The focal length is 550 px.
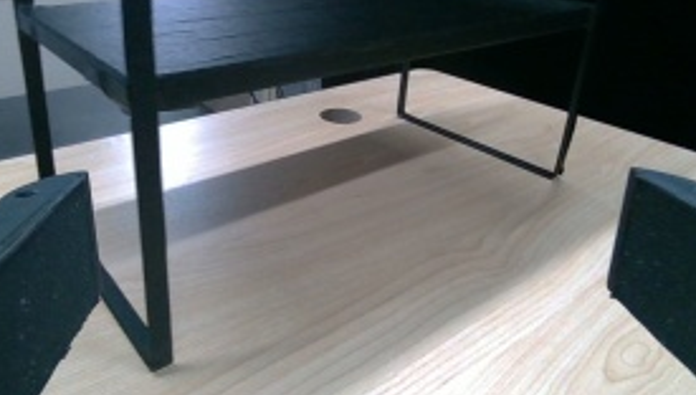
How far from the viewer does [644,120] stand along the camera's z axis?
1.111 metres

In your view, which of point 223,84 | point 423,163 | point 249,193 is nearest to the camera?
point 223,84

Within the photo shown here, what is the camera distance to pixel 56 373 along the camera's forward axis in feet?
1.153

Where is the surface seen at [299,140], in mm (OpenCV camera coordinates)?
(-66, -78, 741)

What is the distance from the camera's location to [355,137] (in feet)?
2.521

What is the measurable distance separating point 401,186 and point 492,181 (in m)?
0.113

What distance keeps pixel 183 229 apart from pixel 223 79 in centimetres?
24.4

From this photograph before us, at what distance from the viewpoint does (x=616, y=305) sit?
48.1 cm

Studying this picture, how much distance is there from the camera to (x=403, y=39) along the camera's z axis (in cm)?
41.6

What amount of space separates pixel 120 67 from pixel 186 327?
0.669ft

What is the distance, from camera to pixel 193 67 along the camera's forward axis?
30.6 centimetres

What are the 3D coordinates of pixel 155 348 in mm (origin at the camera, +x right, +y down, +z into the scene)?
(-127, 99, 360)

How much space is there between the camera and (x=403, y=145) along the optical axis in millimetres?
756

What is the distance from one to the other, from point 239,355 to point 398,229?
22.9cm

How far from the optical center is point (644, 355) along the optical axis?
428 millimetres

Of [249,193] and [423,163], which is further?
[423,163]

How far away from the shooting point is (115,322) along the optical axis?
1.313 ft

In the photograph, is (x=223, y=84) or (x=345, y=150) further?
(x=345, y=150)

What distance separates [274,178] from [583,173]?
1.262ft

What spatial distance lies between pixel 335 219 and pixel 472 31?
0.731 ft

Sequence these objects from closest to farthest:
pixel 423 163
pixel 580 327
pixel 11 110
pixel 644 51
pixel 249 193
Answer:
pixel 580 327
pixel 249 193
pixel 423 163
pixel 644 51
pixel 11 110

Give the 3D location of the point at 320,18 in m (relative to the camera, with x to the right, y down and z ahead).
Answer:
(-0.023, -0.147, 0.443)

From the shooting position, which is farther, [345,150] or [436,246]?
[345,150]
